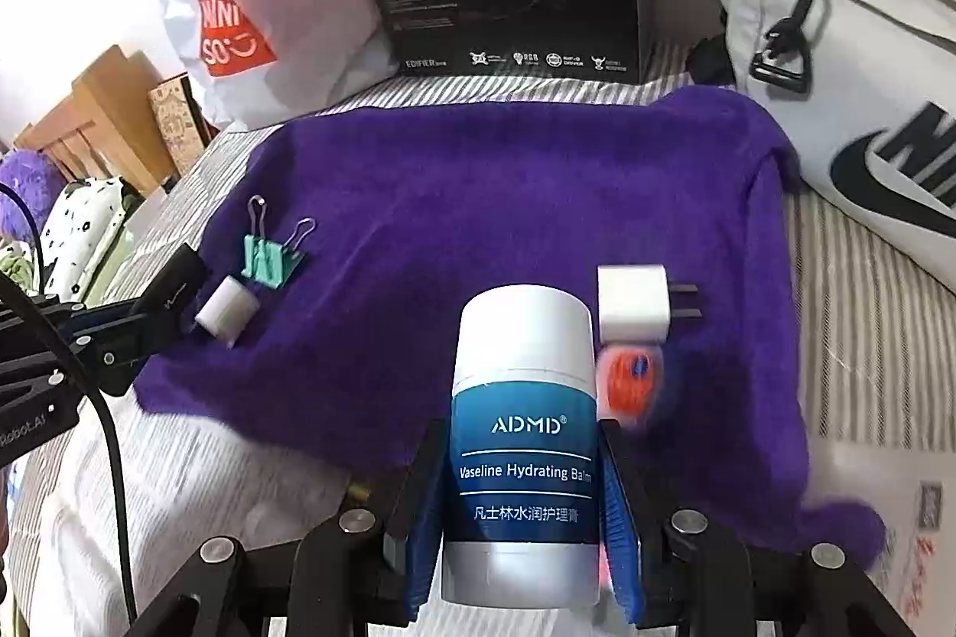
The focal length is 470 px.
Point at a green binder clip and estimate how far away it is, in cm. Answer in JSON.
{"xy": [271, 259], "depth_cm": 25.2}
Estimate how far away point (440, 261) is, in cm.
24.5
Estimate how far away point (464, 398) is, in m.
0.105
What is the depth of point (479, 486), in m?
0.091
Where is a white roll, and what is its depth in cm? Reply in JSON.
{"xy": [228, 310], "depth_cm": 22.7}
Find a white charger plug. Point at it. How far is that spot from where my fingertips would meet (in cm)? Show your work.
Where the fingertips would meet: pixel (528, 441), depth ≈ 12.9 cm
White charger plug: pixel (633, 303), depth ≈ 18.3 cm
Forward = object depth − fingertip depth = 18.3 − 12.9 = 5.4 cm
Right of the fingertips ≈ 4.2 cm
Down from the fingertips ≈ -4.0 cm
Straight-line distance = √(forward² + right² + down²) = √(5.4² + 4.2² + (-4.0)²) = 7.9 cm
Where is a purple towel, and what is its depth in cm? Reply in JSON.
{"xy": [499, 206], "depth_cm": 26.0}
